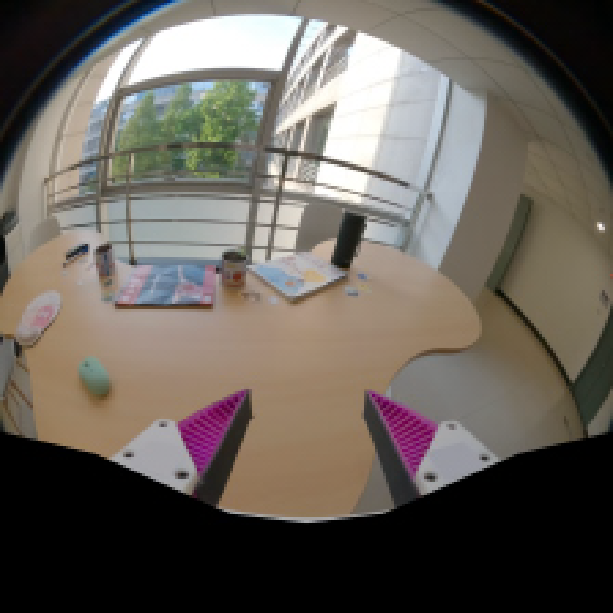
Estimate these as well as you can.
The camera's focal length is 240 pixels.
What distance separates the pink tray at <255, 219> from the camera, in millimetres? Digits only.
can't see any pink tray
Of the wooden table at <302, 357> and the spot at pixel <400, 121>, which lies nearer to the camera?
wooden table at <302, 357>
